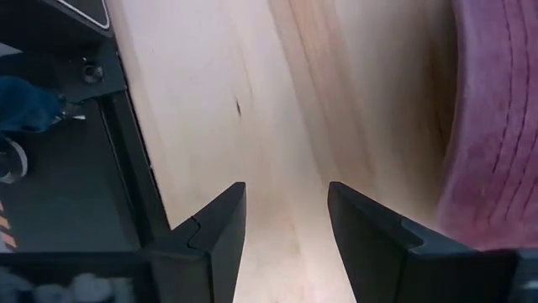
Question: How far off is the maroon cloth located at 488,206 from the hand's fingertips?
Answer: About 72 millimetres

